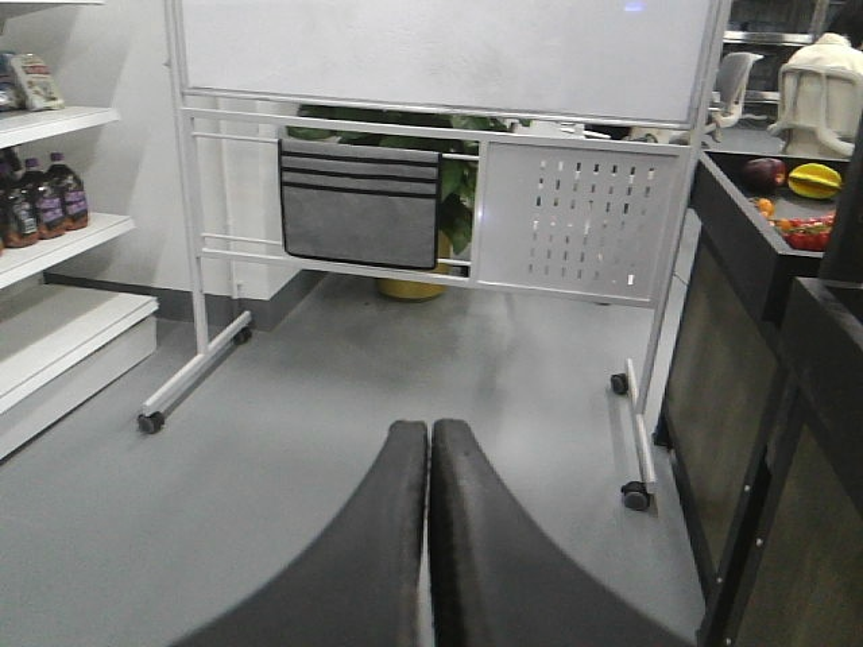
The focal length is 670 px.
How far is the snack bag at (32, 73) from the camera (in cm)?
172.0
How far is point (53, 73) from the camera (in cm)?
203.8
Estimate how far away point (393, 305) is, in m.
2.538
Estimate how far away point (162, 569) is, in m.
1.317
